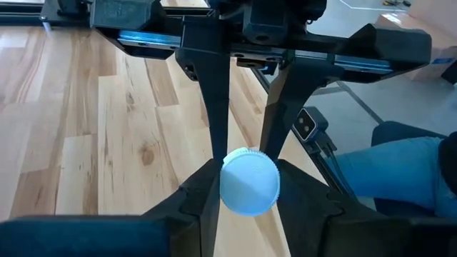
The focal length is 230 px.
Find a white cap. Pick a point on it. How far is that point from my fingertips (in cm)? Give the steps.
Where the fingertips would meet: at (251, 171), depth ≈ 11.0 cm
White cap: at (250, 173), depth ≈ 9.3 cm
Ahead = object depth - fingertip depth = 9.3 - 11.0 = -1.7 cm
Right of the fingertips ≈ -0.2 cm
Down from the fingertips ≈ -0.2 cm
Straight-line distance = sqrt(ahead^2 + right^2 + down^2) = sqrt((-1.7)^2 + (-0.2)^2 + (-0.2)^2) = 1.7 cm
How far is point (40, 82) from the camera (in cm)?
39.5
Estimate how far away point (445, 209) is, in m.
0.551
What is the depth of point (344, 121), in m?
1.714
